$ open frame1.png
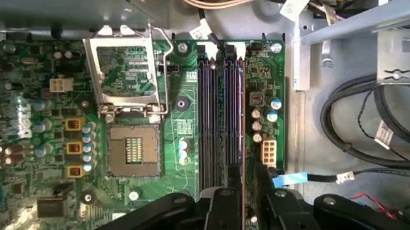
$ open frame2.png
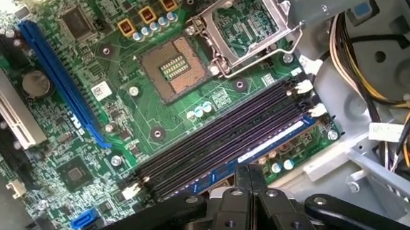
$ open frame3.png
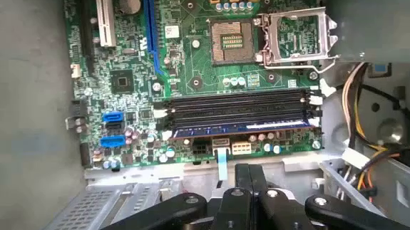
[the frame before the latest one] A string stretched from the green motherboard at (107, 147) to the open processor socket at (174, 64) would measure 8.3 centimeters.
